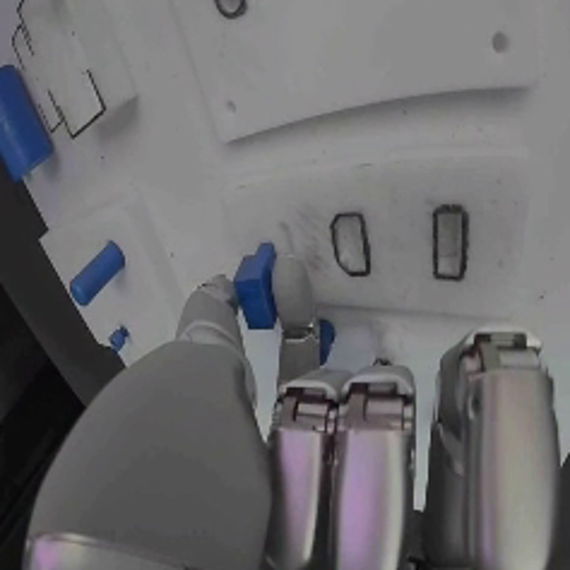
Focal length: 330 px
which farther the spot at 95,191 vs the spot at 465,114: the spot at 95,191
estimated depth of the spot at 70,164: 7.4 inches
distance between the spot at 73,323 and the spot at 378,78: 16.0 inches
est. distance the spot at 1,232 to the spot at 95,191: 11.1 inches
camera-to-spot at 73,323 distance: 14.1 inches
the spot at 378,78 depth from viewpoint: 3.7 inches
viewer distance to the spot at 1,232: 13.0 inches
depth reading for the spot at 248,54: 4.2 inches
